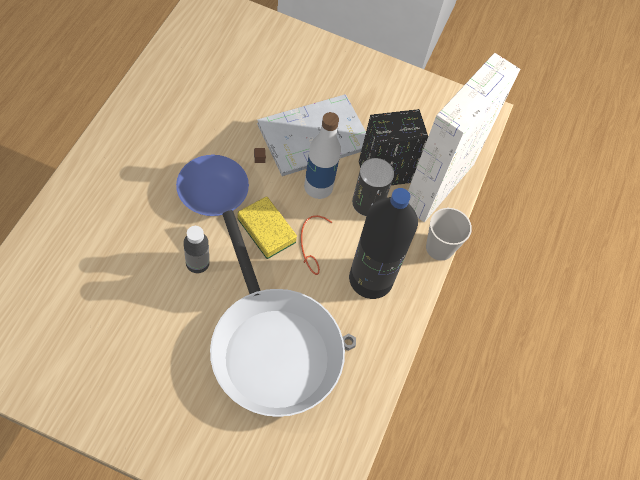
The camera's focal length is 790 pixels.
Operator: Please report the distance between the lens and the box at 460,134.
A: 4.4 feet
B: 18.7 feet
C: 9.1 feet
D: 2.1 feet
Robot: A
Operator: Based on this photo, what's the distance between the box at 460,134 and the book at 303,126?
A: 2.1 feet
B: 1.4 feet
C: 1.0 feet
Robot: B
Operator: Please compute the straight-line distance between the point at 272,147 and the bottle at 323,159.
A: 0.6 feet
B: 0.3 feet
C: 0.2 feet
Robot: A
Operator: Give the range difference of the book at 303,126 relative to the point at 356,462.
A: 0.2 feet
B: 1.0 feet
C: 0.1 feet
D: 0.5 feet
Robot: B
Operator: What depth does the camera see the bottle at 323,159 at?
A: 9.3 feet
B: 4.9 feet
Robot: B
